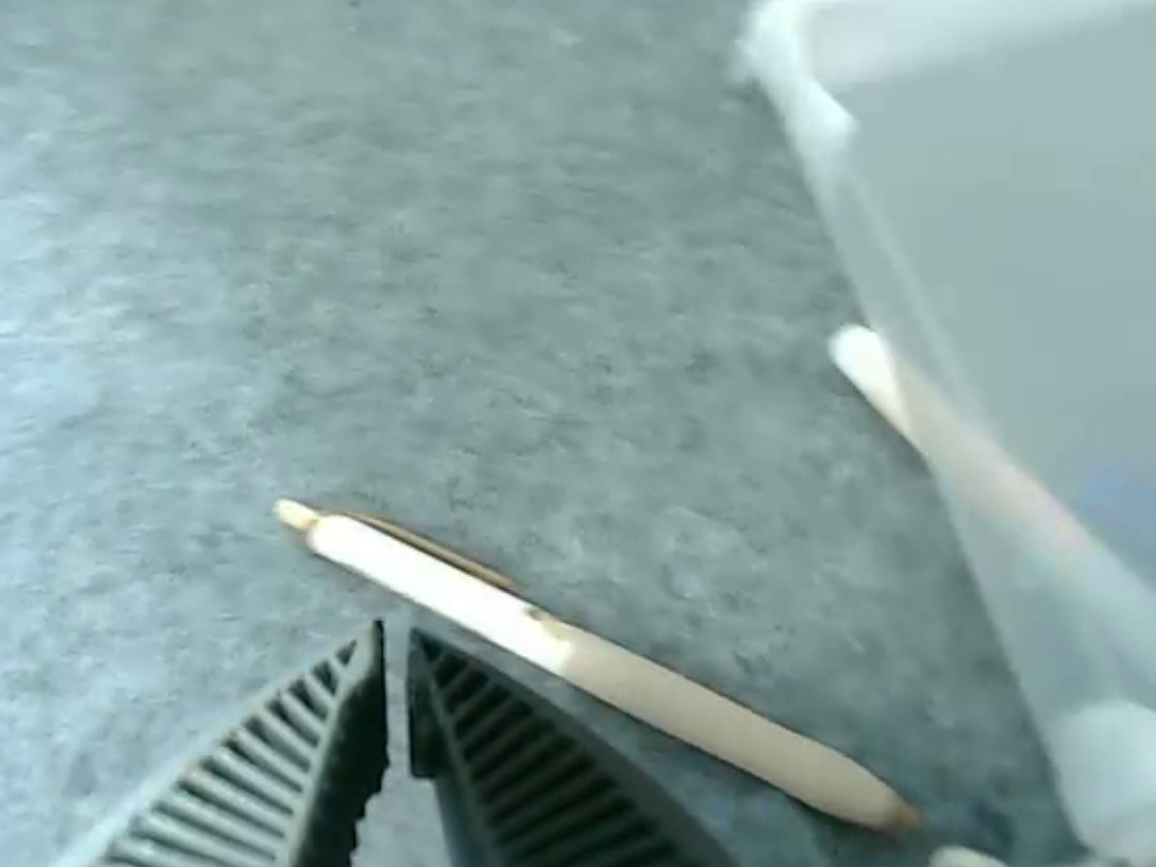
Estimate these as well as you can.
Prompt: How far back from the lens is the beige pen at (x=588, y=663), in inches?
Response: Looks like 6.8 in.

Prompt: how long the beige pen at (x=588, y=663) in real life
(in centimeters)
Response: Estimated 13.6 cm.

